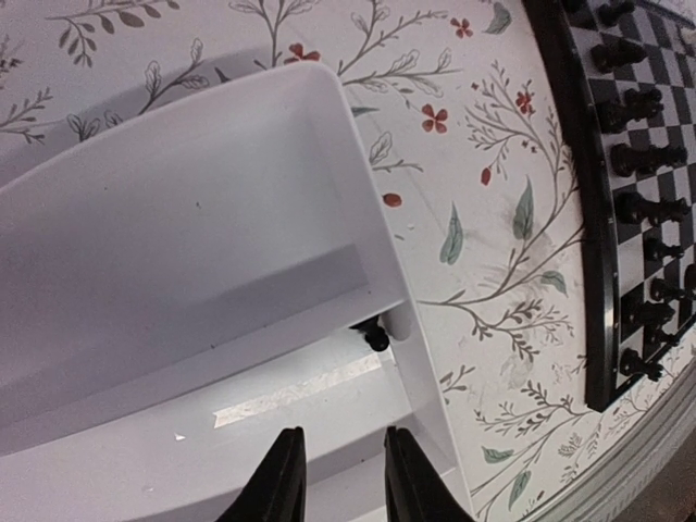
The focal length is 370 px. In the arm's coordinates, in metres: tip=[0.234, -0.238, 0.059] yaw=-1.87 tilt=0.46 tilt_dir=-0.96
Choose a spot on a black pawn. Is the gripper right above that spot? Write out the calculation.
Black pawn: pixel (656, 250)
Where the gripper would land: (308, 374)
Offset right in the image ≈ 0.217 m
Offset up in the image ≈ 0.046 m
Image right, in the arm's axes = (cos(yaw), sin(yaw)) = (cos(-1.87), sin(-1.87)) = (-0.295, -0.956)
Image up, in the arm's axes = (-sin(yaw), cos(yaw)) = (0.956, -0.295)
Move = offset right · image right + offset up · image up = 0.217 · (-0.295, -0.956) + 0.046 · (0.956, -0.295) = (-0.020, -0.221) m
New position = tip + move = (0.234, -0.238) + (-0.020, -0.221) = (0.214, -0.459) m
Length of the move = √((-0.020)² + (-0.221)²) = 0.222 m
Lined up (within 0.02 m)? 0.222 ≥ 0.02, so no
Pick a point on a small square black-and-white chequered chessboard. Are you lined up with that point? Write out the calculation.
Small square black-and-white chequered chessboard: pixel (636, 276)
Where the gripper would land: (308, 374)
Offset right in the image ≈ 0.199 m
Offset up in the image ≈ 0.030 m
Image right, in the arm's axes = (cos(yaw), sin(yaw)) = (cos(-1.87), sin(-1.87)) = (-0.295, -0.956)
Image up, in the arm's axes = (-sin(yaw), cos(yaw)) = (0.956, -0.295)
Move = offset right · image right + offset up · image up = 0.199 · (-0.295, -0.956) + 0.030 · (0.956, -0.295) = (-0.030, -0.199) m
New position = tip + move = (0.234, -0.238) + (-0.030, -0.199) = (0.204, -0.437) m
Length of the move = √((-0.030)² + (-0.199)²) = 0.201 m
Lined up (within 0.02 m)? 0.201 ≥ 0.02, so no
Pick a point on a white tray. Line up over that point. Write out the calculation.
White tray: pixel (203, 245)
Where the gripper would land: (308, 374)
Offset right in the image ≈ -0.037 m
Offset up in the image ≈ 0.053 m
Image right, in the arm's axes = (cos(yaw), sin(yaw)) = (cos(-1.87), sin(-1.87)) = (-0.295, -0.956)
Image up, in the arm's axes = (-sin(yaw), cos(yaw)) = (0.956, -0.295)
Move = offset right · image right + offset up · image up = -0.037 · (-0.295, -0.956) + 0.053 · (0.956, -0.295) = (0.062, 0.020) m
New position = tip + move = (0.234, -0.238) + (0.062, 0.020) = (0.296, -0.218) m
Length of the move = √(0.062² + 0.020²) = 0.065 m
Lined up to begin with (within 0.02 m)? 0.065 ≥ 0.02, so no
